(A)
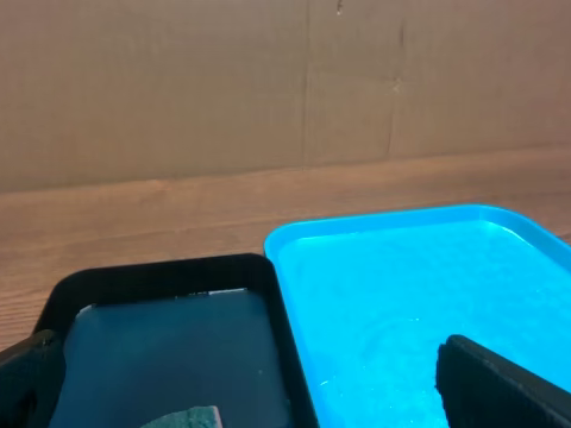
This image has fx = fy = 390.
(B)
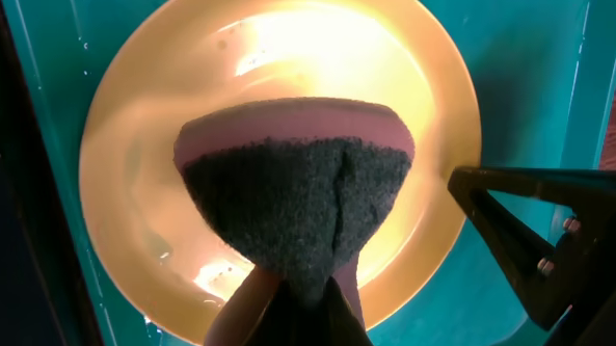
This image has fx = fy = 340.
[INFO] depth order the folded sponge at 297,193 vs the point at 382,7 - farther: the point at 382,7
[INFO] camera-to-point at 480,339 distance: 25.6 centimetres
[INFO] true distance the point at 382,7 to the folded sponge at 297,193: 12.0 centimetres
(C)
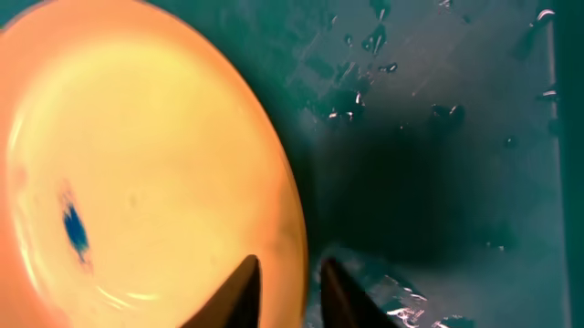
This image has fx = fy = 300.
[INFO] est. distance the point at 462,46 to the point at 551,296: 8.5 centimetres
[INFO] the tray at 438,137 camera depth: 9.9 centimetres
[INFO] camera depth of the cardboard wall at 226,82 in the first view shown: 56.2 centimetres
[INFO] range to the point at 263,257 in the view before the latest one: 8.3 centimetres
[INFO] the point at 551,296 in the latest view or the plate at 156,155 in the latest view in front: the point at 551,296 in the latest view
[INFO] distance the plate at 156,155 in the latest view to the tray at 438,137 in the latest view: 11.1 centimetres
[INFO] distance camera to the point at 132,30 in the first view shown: 50.3 centimetres
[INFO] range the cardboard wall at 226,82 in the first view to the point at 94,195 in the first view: 25.6 centimetres
